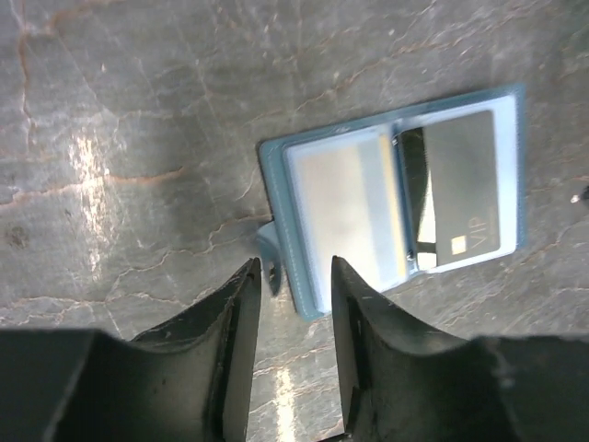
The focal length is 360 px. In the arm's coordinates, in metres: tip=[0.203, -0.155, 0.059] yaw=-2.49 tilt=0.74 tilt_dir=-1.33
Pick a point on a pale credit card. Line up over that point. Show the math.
Pale credit card: at (342, 207)
Where the gripper would land: (265, 242)
Error right in the image ≈ 0.045 m
Error up in the image ≈ 0.016 m
Image right, in the arm's axes = (cos(yaw), sin(yaw)) = (cos(-2.49), sin(-2.49)) = (-0.795, -0.606)
Image up, in the arm's axes = (-sin(yaw), cos(yaw)) = (0.606, -0.795)
Move = error right × image right + error up × image up = 0.045 × (-0.795, -0.606) + 0.016 × (0.606, -0.795) = (-0.026, -0.040) m
Goal = tip + move = (0.203, -0.155) + (-0.026, -0.040) = (0.177, -0.195) m
Distance to move = √((-0.026)² + (-0.040)²) = 0.048 m
Lined up to begin with (within 0.02 m)? 0.048 ≥ 0.02, so no
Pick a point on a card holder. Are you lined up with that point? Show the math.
Card holder: at (294, 277)
Where the gripper would land: (265, 242)
Error right in the image ≈ 0.017 m
Error up in the image ≈ -0.023 m
Image right, in the arm's axes = (cos(yaw), sin(yaw)) = (cos(-2.49), sin(-2.49)) = (-0.795, -0.606)
Image up, in the arm's axes = (-sin(yaw), cos(yaw)) = (0.606, -0.795)
Move = error right × image right + error up × image up = 0.017 × (-0.795, -0.606) + (-0.023) × (0.606, -0.795) = (-0.027, 0.008) m
Goal = tip + move = (0.203, -0.155) + (-0.027, 0.008) = (0.176, -0.147) m
Distance to move = √((-0.027)² + 0.008²) = 0.028 m
Lined up (within 0.02 m)? 0.028 ≥ 0.02, so no
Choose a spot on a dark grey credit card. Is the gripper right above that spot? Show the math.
Dark grey credit card: at (462, 189)
Where the gripper would land: (265, 242)
Error right in the image ≈ 0.119 m
Error up in the image ≈ 0.025 m
Image right, in the arm's axes = (cos(yaw), sin(yaw)) = (cos(-2.49), sin(-2.49)) = (-0.795, -0.606)
Image up, in the arm's axes = (-sin(yaw), cos(yaw)) = (0.606, -0.795)
Move = error right × image right + error up × image up = 0.119 × (-0.795, -0.606) + 0.025 × (0.606, -0.795) = (-0.079, -0.092) m
Goal = tip + move = (0.203, -0.155) + (-0.079, -0.092) = (0.124, -0.247) m
Distance to move = √((-0.079)² + (-0.092)²) = 0.121 m
Lined up (within 0.02 m)? 0.121 ≥ 0.02, so no
